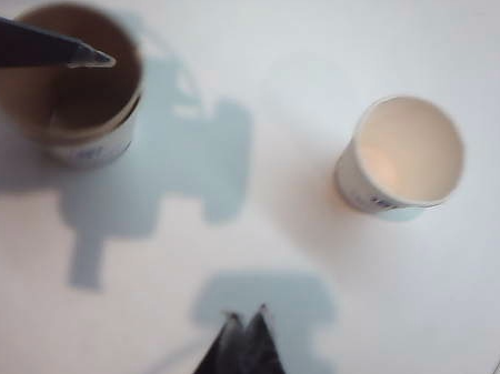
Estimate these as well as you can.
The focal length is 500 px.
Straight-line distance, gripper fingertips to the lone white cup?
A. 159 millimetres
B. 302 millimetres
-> B. 302 millimetres
